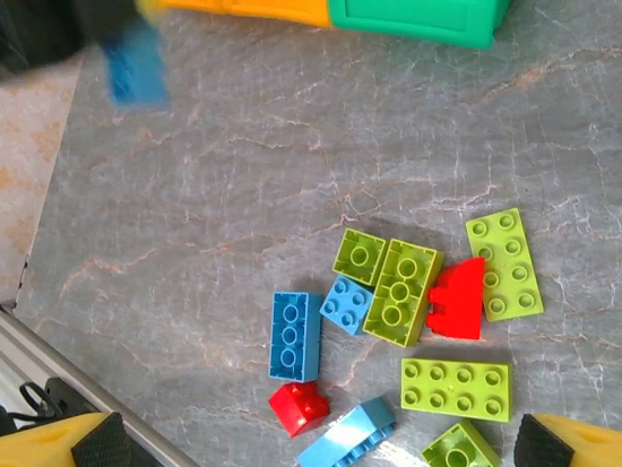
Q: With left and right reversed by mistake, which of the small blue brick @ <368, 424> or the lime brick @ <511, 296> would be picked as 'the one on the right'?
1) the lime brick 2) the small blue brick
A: 2
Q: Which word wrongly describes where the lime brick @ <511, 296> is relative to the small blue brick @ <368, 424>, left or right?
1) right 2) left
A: 2
